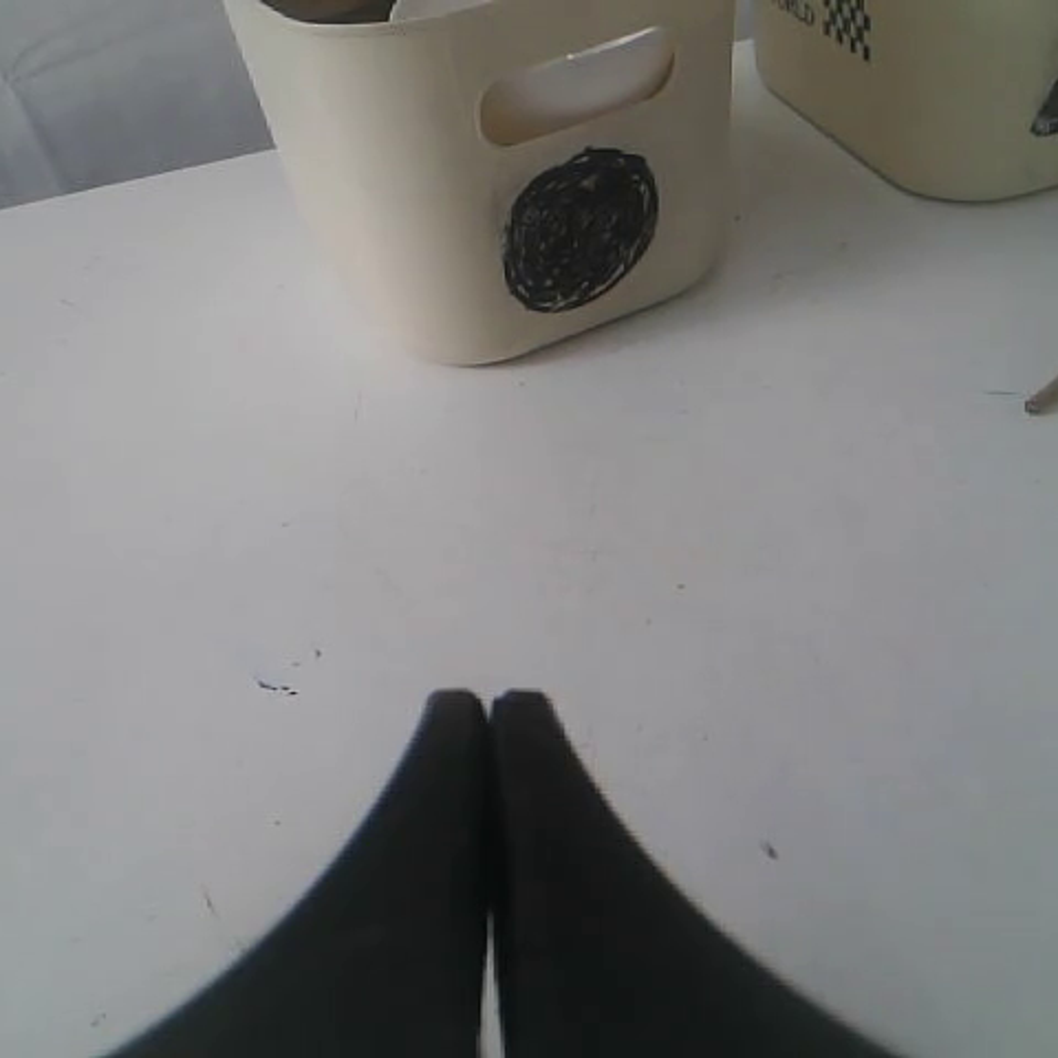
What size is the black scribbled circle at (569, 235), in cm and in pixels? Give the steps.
Physical size ~ 6.9 cm
Edge pixels: (506, 269), (655, 190)
Apparent size = sqrt((655 - 506)**2 + (269 - 190)**2) = 169 px
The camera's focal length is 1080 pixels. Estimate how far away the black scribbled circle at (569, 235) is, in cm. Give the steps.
Distance = focal length * physical size / apparent size = 1080 * 6.9 / 169 = 44.1 cm
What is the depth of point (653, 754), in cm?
29.8
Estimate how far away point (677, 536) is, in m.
0.37
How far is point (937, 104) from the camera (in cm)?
46.7
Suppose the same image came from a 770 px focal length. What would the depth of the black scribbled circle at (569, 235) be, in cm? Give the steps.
Distance = focal length * physical size / apparent size = 770 * 6.9 / 169 = 31.4 cm
